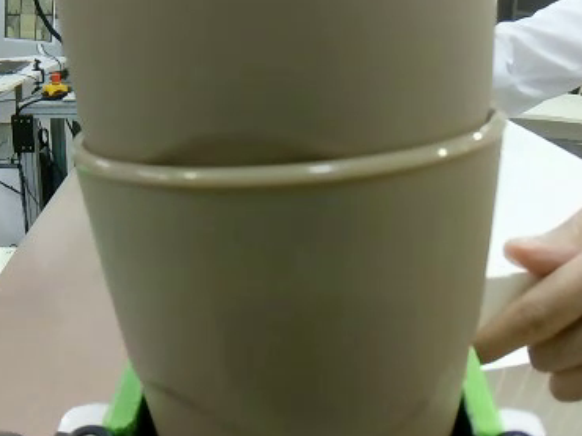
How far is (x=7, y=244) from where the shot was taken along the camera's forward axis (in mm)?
2375

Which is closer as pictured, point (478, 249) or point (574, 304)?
point (478, 249)

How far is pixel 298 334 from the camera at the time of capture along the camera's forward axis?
0.075 m

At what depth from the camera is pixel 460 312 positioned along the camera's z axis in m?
0.085

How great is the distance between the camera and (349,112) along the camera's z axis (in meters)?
0.064

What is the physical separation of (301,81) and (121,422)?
71 mm

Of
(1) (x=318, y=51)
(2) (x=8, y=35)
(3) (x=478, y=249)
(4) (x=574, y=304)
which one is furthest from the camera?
(2) (x=8, y=35)

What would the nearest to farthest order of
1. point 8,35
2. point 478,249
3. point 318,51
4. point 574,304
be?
point 318,51 → point 478,249 → point 574,304 → point 8,35

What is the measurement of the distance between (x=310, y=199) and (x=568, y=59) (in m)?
0.603

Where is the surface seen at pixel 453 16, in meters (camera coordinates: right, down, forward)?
(0.020, -0.025, 0.065)

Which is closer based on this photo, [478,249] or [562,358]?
[478,249]

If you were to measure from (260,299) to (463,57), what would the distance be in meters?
0.041

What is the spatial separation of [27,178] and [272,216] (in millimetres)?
2539

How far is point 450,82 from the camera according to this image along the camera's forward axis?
0.068m

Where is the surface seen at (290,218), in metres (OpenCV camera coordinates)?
(0.000, 0.000, 0.067)

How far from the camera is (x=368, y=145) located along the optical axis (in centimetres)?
6.6

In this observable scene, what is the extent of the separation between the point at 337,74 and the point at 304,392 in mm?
46

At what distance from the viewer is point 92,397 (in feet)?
1.314

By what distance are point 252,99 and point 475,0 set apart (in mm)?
33

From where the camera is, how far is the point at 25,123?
2.252 metres

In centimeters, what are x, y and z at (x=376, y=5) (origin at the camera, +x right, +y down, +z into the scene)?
(1.0, -2.4, 6.0)

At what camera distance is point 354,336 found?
0.076 m
